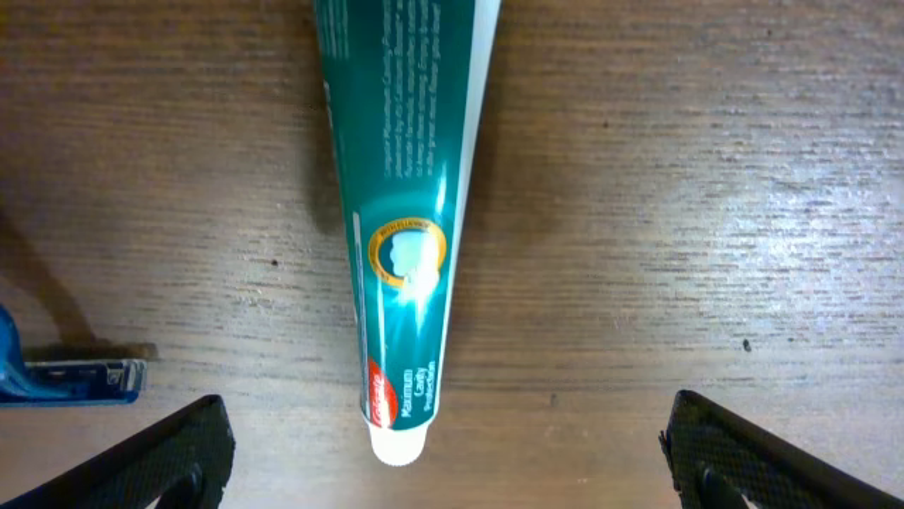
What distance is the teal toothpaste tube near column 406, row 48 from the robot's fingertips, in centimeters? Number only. 7.0
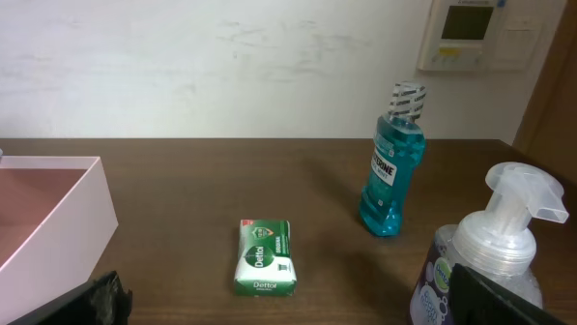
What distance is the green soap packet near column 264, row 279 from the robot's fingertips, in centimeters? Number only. 19.9
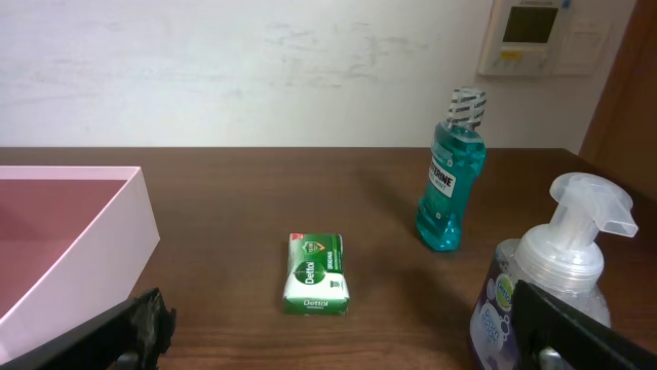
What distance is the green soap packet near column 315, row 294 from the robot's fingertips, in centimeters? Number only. 20.0
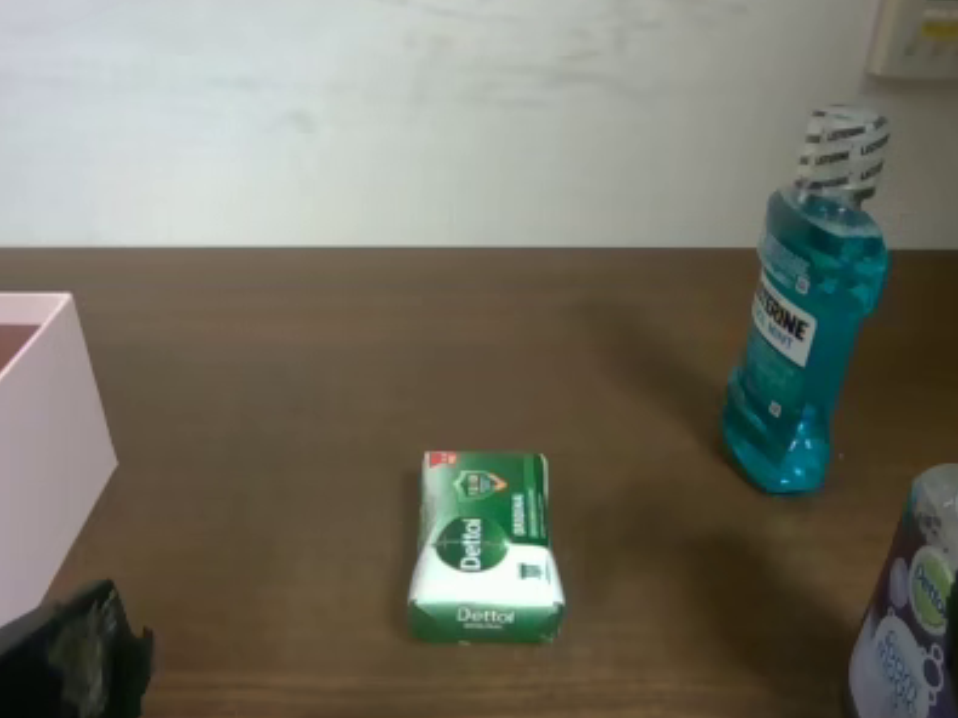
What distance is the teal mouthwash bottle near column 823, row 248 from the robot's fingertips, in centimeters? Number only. 27.7
